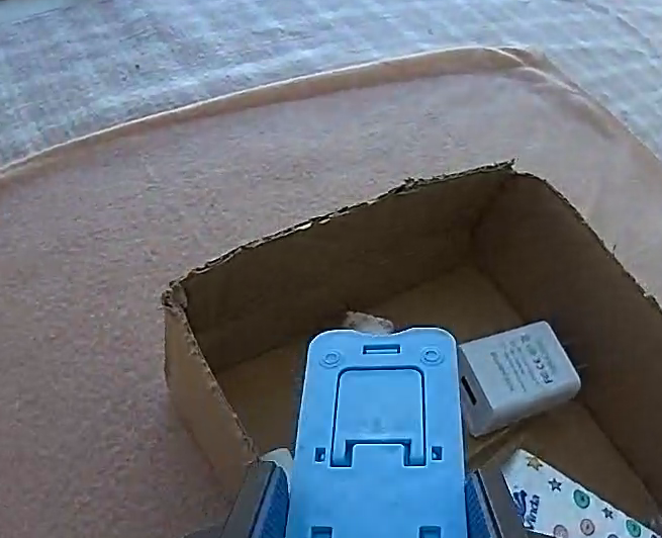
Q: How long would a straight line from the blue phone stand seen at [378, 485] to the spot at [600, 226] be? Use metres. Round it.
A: 0.29
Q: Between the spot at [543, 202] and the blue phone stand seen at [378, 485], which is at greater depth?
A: spot at [543, 202]
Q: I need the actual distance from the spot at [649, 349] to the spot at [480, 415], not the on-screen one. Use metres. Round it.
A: 0.08
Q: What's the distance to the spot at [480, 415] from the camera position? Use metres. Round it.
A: 0.23
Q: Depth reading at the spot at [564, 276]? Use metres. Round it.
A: 0.26
